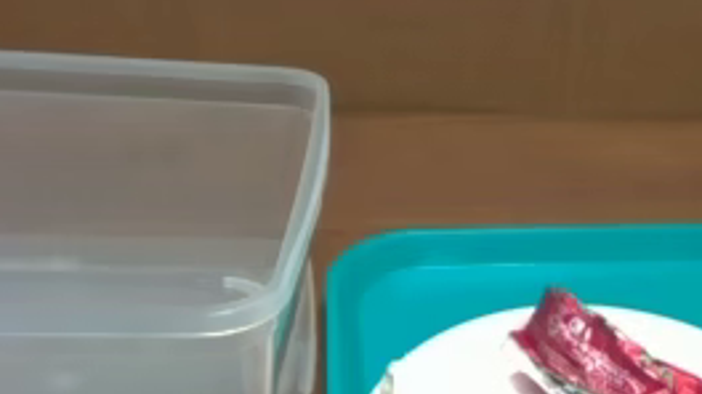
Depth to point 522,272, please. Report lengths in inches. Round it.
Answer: 17 inches.
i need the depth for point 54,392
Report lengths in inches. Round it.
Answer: 10 inches.
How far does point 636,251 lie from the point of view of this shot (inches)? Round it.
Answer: 17 inches.
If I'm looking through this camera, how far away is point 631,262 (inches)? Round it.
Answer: 17 inches.
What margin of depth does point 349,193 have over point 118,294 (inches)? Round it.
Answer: 4 inches.
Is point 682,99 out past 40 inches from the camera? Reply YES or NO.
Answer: NO.
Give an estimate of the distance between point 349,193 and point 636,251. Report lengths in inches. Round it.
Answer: 7 inches.
